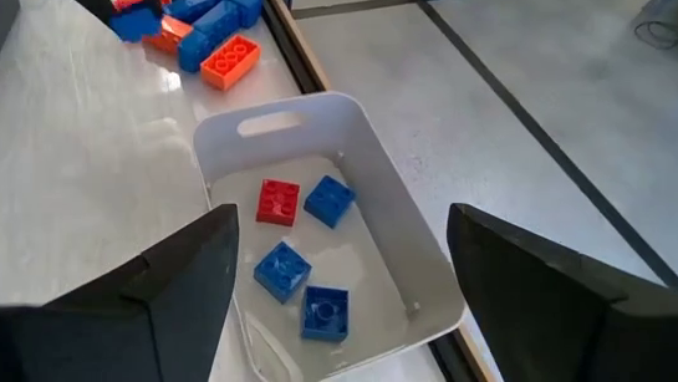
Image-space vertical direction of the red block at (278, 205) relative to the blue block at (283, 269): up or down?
up

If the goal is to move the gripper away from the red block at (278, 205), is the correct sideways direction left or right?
right

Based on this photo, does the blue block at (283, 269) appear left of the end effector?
yes

